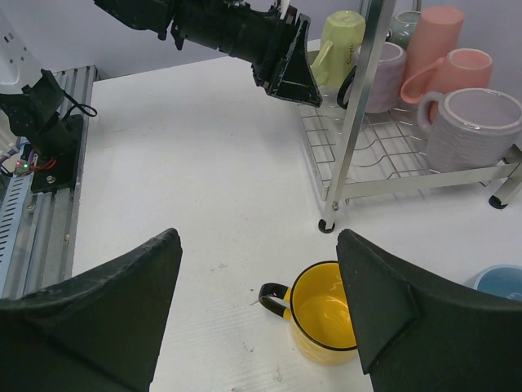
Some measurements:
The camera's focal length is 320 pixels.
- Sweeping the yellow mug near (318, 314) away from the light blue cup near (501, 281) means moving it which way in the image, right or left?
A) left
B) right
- A)
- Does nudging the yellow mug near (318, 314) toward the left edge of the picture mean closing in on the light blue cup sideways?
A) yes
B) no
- B)
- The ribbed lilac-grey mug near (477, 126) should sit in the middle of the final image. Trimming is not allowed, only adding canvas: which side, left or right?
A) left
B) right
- B)
